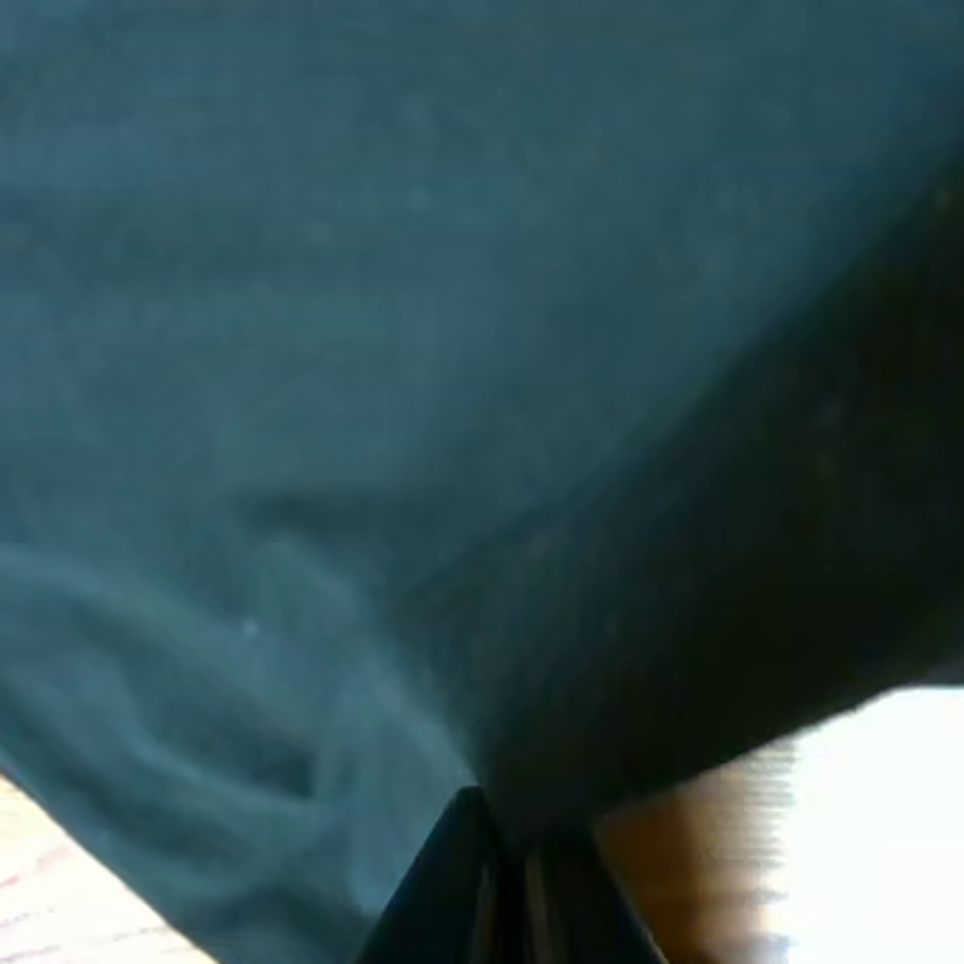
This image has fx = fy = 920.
How far forward is the black fabric at (388,400), measured from the fingertips along where the gripper points? Give it in centimeters.
12 centimeters

how far left-right is the black fabric at (388,400) relative to the hand
Give it in centimeters.
3 centimeters left

